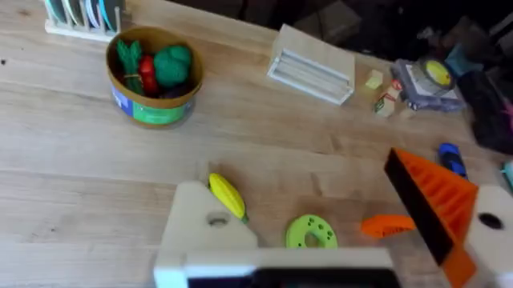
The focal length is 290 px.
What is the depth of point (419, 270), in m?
0.54
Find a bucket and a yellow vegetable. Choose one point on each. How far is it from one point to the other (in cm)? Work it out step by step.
Bucket: pixel (154, 112), depth ≈ 42.8 cm
Yellow vegetable: pixel (225, 192), depth ≈ 44.9 cm
Gap in the image plane ≈ 15.9 cm
Depth gap = 44.9 - 42.8 = 2.1 cm
Distance = sqrt(gap in the image plane^2 + depth gap^2) = sqrt(15.9^2 + 2.1^2) = 16.0 cm
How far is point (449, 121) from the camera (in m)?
0.78
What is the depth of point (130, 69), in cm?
43.3
